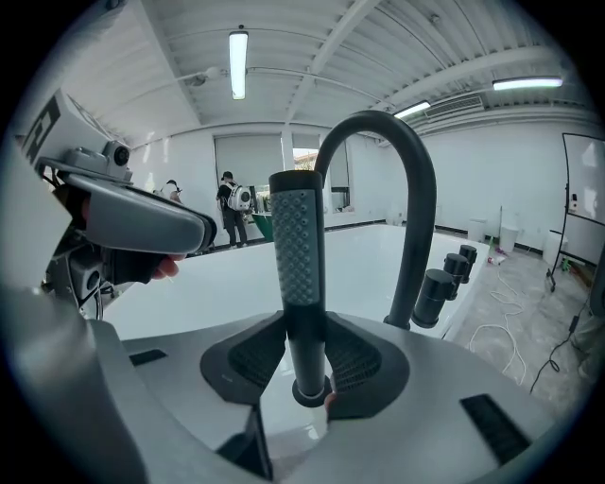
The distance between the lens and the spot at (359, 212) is 4.05 m.
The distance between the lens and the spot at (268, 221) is 2.55 m.
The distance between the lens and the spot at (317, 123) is 2.79 m.
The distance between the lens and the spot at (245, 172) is 2.88 m.
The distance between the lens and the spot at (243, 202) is 2.28 m.
